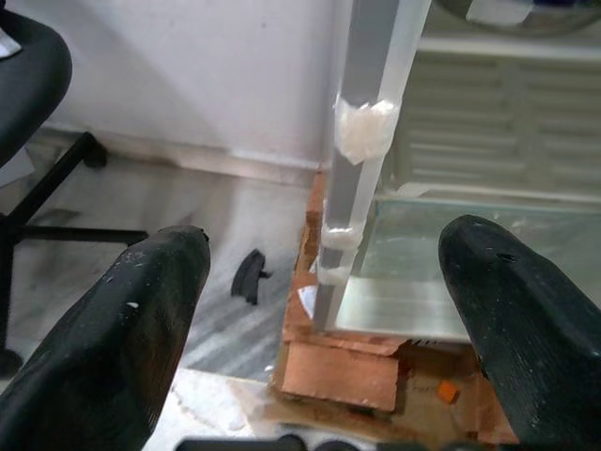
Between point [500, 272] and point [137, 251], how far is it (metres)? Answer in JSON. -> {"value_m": 0.074}
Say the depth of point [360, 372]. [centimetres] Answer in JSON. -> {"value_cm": 69.4}
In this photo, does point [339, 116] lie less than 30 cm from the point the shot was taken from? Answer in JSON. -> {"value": true}
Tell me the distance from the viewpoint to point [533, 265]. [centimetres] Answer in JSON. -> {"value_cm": 6.9}
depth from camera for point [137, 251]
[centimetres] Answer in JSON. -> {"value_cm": 8.1}
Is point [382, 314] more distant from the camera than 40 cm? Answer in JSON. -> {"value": true}
